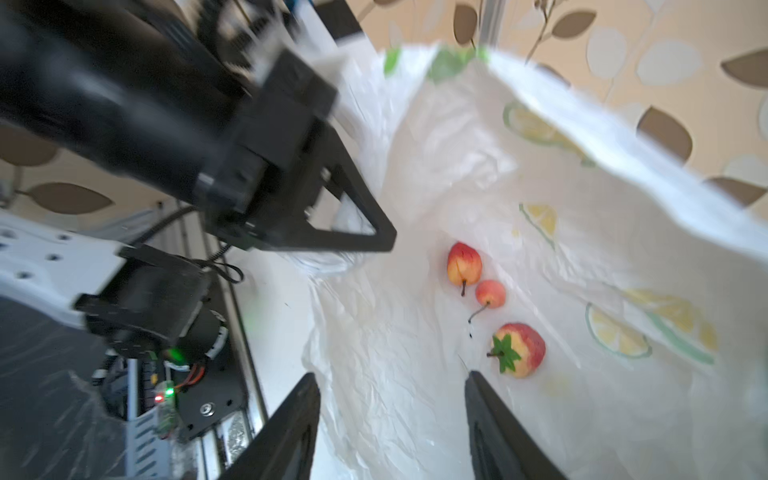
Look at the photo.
A grasp on the small glossy red-yellow apple located at x=464, y=264 requires a jaw opening of about 54 mm.
Comparing the green leaf cap located at x=505, y=348 with the small glossy red-yellow apple located at x=464, y=264, the object at greater depth is the small glossy red-yellow apple.
The pink cherry located at x=491, y=293 appears at a camera distance of 365 mm.
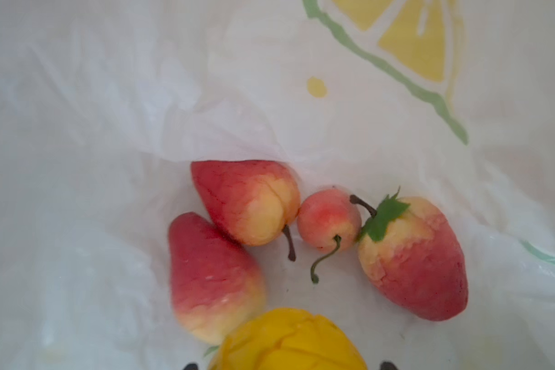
A grasp on the leafed strawberry located at x=416, y=262 requires a jaw opening of about 61 mm.
The leafed strawberry located at x=416, y=262 appears at a camera distance of 166 mm.
